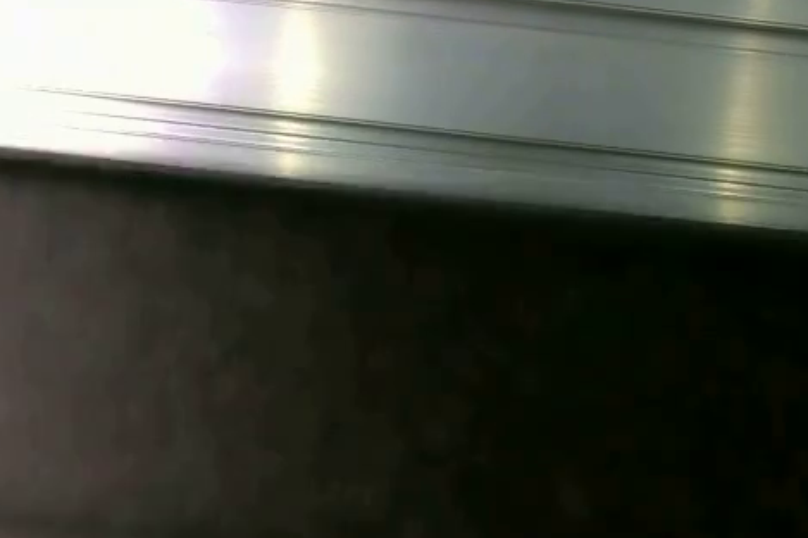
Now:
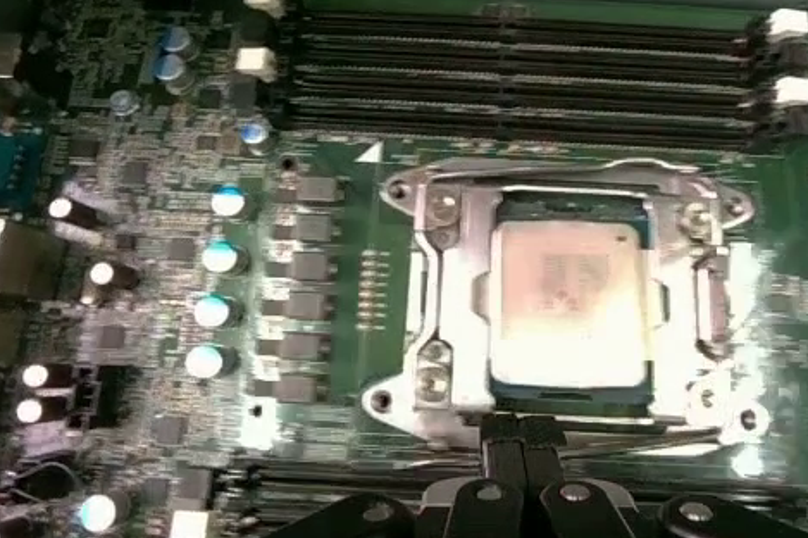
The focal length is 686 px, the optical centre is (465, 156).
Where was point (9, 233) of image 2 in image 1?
out of view
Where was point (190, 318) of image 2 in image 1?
out of view
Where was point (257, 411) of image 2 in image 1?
out of view
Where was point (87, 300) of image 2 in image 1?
out of view
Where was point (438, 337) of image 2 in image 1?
out of view
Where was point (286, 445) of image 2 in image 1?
out of view
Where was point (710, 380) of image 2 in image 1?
out of view
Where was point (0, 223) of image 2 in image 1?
out of view
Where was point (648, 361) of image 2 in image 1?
out of view
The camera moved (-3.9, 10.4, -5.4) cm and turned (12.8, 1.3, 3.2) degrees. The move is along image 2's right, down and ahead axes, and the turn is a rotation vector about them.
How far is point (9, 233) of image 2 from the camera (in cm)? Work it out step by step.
Same point in image 1: out of view, so can't triangulate
Depth ≈ 16.1 cm
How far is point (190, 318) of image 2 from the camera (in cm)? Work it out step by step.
Same point in image 1: out of view, so can't triangulate
Depth ≈ 18.0 cm
